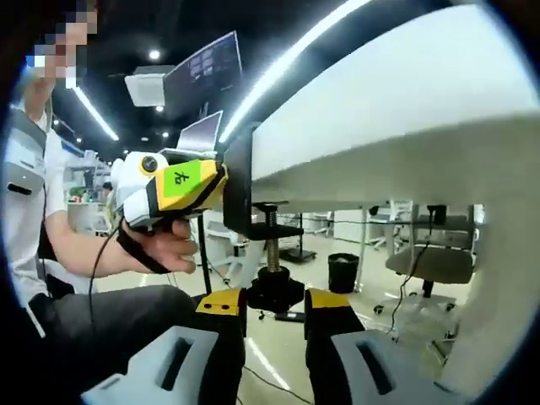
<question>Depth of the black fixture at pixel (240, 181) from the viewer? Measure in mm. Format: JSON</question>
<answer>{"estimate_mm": 88}</answer>
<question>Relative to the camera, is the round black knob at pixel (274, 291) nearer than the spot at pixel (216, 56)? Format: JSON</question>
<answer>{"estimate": true}</answer>
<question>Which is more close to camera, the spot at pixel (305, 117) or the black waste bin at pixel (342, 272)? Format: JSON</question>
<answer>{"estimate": "spot at pixel (305, 117)"}</answer>
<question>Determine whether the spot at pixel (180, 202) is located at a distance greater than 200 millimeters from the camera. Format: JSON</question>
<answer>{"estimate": false}</answer>
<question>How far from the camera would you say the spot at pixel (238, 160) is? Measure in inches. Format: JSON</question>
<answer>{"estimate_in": 4}</answer>
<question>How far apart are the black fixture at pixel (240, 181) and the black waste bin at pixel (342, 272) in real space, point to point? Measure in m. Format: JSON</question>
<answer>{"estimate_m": 1.26}</answer>
